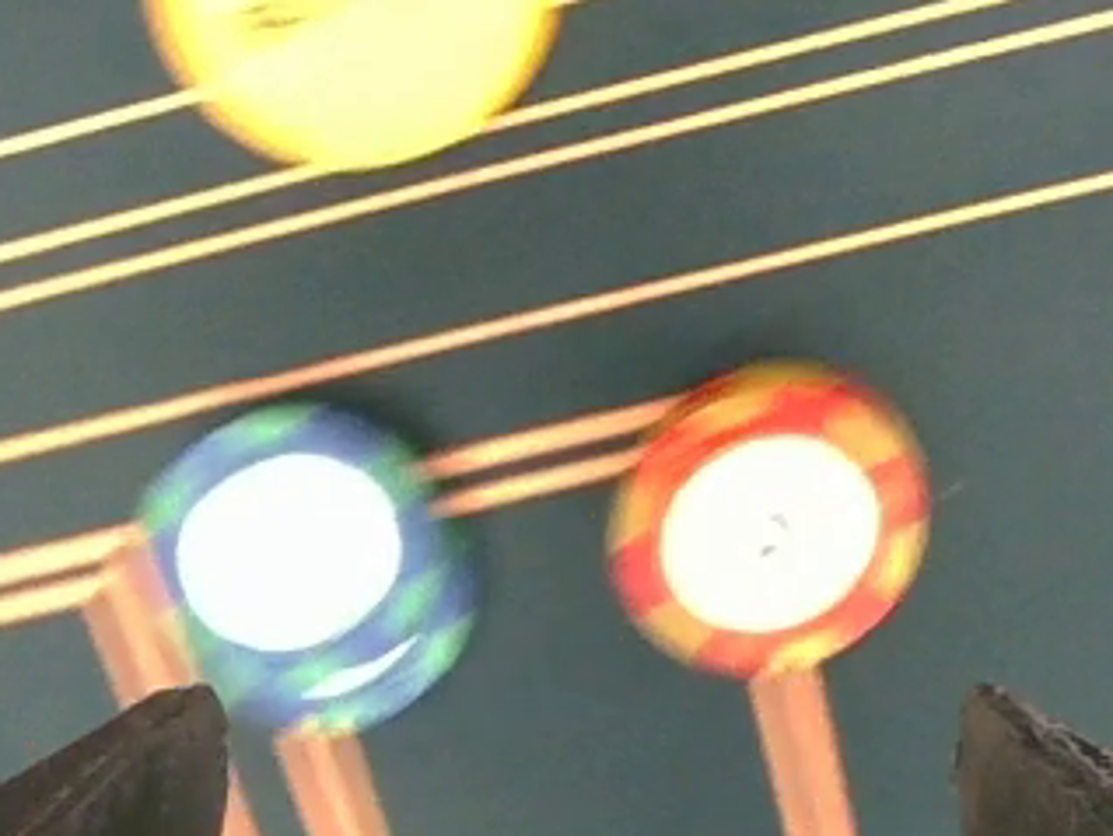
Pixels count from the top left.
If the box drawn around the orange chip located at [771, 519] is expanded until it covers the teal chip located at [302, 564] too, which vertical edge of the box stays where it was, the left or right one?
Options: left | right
right
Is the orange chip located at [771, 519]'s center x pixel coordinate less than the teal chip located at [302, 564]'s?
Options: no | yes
no
